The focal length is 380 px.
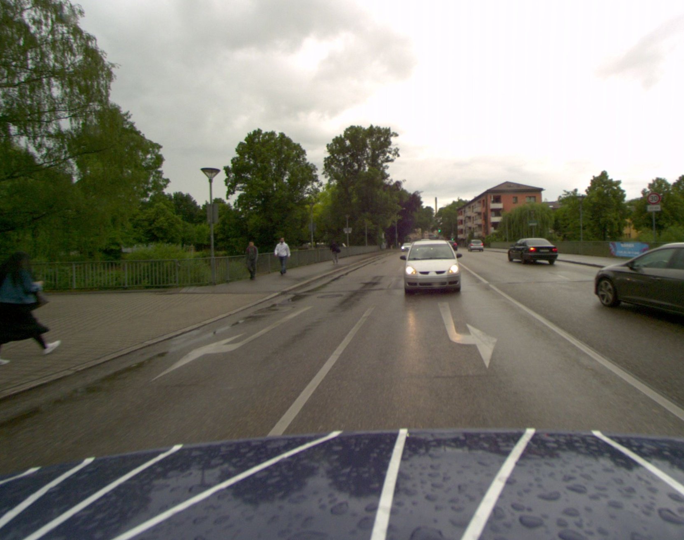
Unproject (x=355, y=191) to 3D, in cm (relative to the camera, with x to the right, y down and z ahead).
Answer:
(280, -1362, 6484)

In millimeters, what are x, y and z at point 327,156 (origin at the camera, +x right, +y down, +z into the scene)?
(-2046, -18711, 62041)

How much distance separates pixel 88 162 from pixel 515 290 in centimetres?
2745

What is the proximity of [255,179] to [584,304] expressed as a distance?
54781mm

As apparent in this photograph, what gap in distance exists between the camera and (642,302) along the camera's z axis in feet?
20.6

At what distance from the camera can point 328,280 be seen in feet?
54.4

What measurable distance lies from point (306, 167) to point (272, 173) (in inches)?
204

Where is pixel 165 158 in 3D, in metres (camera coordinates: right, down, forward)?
(-34.82, -22.87, 82.03)

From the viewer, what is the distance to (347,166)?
6437cm

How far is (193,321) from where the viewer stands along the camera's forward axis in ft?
30.5

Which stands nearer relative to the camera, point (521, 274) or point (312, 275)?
point (521, 274)

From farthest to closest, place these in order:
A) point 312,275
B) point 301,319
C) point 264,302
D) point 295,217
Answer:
1. point 295,217
2. point 312,275
3. point 264,302
4. point 301,319

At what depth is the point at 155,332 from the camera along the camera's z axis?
8.34 meters

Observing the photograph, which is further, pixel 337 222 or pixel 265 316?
pixel 337 222

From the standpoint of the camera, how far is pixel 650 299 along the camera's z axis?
19.4ft

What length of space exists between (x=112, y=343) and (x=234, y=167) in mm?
60933

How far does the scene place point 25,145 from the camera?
73.8ft

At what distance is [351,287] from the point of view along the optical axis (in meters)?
14.2

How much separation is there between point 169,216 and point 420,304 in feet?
212

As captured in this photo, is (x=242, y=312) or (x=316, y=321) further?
(x=242, y=312)

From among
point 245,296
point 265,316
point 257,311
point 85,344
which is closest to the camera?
point 85,344

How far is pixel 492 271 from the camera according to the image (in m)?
16.5

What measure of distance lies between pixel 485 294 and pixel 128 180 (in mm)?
22772
